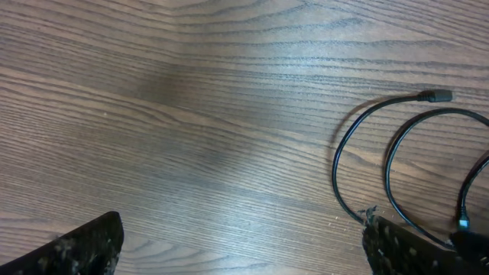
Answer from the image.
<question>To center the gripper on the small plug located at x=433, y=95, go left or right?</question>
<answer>Right, as far as I can tell.</answer>
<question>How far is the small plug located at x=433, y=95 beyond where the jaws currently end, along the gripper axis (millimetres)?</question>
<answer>The small plug located at x=433, y=95: 168mm.</answer>
